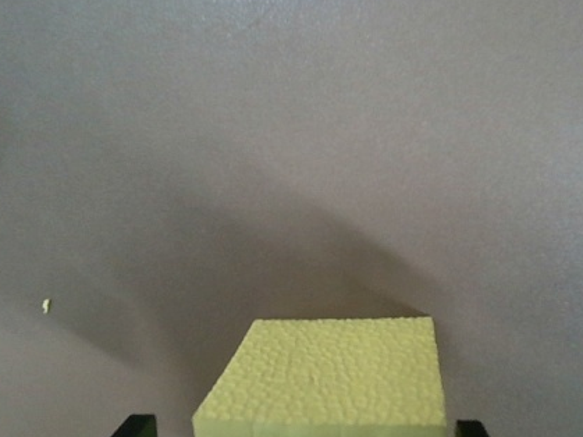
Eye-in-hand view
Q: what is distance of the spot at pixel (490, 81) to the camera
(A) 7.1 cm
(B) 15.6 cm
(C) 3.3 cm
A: B
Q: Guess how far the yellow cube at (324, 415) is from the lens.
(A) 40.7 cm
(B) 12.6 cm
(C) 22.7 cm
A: B
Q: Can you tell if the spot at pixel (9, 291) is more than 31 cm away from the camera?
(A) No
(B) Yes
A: A
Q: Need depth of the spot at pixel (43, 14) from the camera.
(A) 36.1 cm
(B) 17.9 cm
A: B
